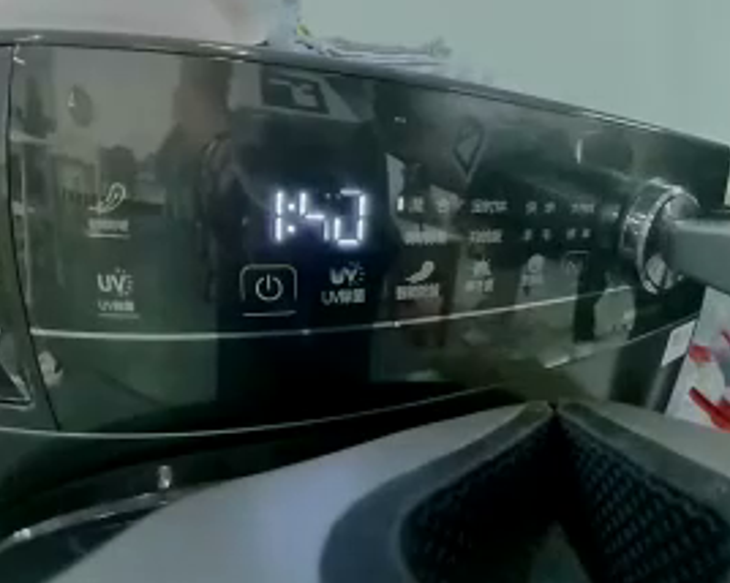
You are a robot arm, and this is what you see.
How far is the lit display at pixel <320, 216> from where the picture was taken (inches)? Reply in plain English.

Relative to the camera, the lit display at pixel <320, 216> sits at a depth of 5.7 in.

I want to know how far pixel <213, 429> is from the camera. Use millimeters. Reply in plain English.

The camera sees pixel <213, 429> at a depth of 166 mm.

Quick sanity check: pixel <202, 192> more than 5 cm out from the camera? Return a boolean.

True

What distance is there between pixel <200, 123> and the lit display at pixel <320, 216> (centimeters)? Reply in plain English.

The real-world distance between pixel <200, 123> and the lit display at pixel <320, 216> is approximately 4.7 cm.

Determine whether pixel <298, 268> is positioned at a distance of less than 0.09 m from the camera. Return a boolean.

False

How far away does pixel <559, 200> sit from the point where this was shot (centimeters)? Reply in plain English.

The z-distance from the camera to pixel <559, 200> is 16.5 cm.

